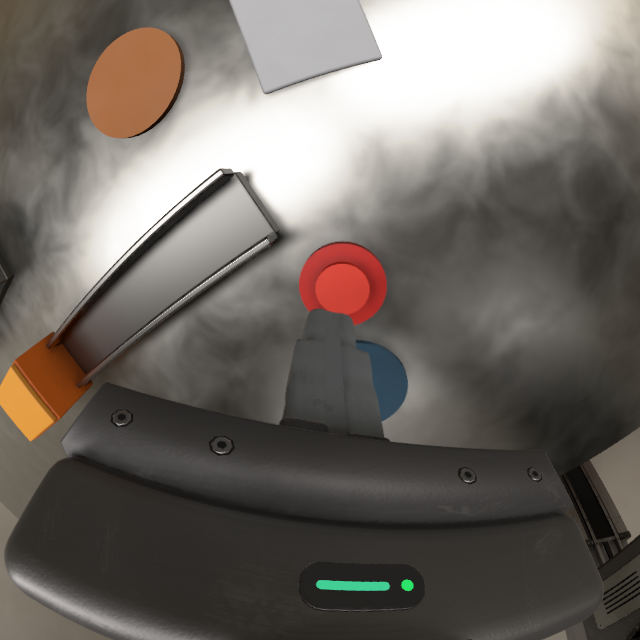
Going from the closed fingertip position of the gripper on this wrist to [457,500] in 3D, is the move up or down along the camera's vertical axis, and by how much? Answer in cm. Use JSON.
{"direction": "down", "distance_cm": 3.1}

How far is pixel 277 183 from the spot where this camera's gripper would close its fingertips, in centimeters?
11.3

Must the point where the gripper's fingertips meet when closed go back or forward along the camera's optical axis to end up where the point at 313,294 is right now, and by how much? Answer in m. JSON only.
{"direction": "forward", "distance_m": 0.076}

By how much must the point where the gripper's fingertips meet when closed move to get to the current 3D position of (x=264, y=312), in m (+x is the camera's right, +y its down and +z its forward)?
(-0.045, -0.010, 0.094)

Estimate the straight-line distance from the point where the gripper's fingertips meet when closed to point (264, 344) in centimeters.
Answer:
11.7

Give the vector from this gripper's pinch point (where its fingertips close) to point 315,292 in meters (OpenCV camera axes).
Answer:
(-0.006, -0.023, 0.075)

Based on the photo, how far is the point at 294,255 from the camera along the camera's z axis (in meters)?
0.226

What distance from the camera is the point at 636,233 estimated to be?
0.183 m

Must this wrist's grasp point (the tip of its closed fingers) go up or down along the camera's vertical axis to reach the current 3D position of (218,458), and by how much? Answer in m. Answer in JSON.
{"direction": "down", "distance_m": 0.020}

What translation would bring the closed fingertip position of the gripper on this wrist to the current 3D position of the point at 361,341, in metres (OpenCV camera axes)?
(0.028, 0.012, 0.095)

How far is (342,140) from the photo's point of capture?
19.0 centimetres

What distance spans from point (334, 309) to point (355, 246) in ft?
0.147

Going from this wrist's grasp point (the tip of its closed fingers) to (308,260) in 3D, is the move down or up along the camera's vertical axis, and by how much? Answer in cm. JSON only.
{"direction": "up", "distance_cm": 4.4}

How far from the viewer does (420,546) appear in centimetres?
4.4

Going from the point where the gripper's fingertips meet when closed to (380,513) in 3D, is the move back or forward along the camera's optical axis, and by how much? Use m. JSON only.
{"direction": "back", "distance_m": 0.103}

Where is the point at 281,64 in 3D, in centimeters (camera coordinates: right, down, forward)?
(-2.4, -16.1, 16.6)

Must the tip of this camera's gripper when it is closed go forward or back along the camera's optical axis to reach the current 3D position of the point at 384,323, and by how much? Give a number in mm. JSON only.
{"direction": "forward", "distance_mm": 89}

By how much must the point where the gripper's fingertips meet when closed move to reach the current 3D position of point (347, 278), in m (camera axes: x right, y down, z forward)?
(0.015, -0.032, 0.062)

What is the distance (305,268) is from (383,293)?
56 millimetres

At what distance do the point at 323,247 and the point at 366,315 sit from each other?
0.056 metres
